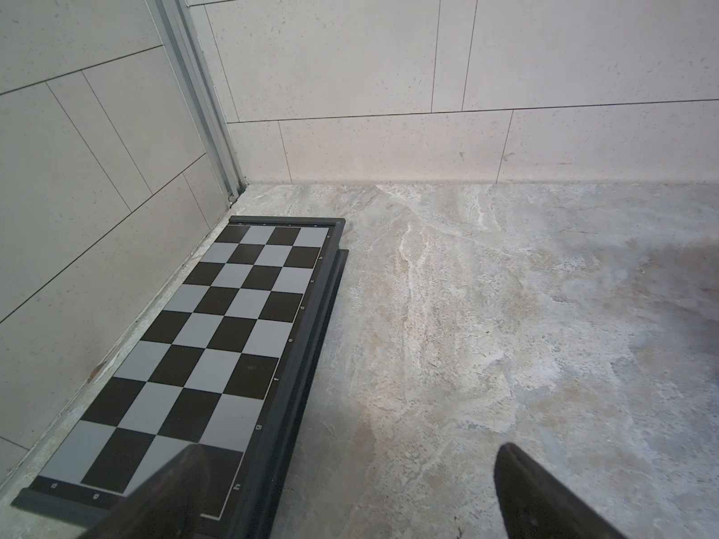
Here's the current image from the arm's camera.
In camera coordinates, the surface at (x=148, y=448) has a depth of 15.7 cm.
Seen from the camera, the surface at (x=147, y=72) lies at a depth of 33.9 cm.
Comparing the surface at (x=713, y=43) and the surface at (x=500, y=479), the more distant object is the surface at (x=713, y=43).
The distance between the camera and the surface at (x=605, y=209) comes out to 31.0 cm.
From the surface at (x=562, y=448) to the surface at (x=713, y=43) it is 38.9 cm.
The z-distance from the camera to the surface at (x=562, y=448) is 16.8 cm.
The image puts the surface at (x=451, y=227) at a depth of 31.6 cm.
